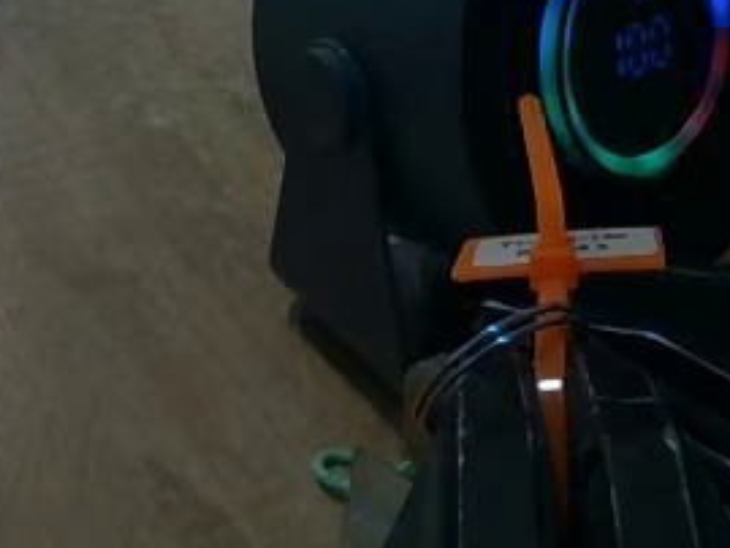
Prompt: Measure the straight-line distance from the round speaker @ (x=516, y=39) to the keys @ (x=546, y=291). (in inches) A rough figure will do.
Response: Around 6in.

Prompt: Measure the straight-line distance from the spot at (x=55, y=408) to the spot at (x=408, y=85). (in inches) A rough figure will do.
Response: Around 6in.

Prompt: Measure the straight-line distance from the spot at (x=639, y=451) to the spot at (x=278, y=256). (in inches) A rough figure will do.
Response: Around 11in.

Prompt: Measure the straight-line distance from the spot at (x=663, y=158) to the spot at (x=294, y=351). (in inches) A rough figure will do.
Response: Around 5in.

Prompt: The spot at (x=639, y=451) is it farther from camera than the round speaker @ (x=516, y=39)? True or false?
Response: false

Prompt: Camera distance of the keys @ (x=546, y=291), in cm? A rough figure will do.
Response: Roughly 12cm.

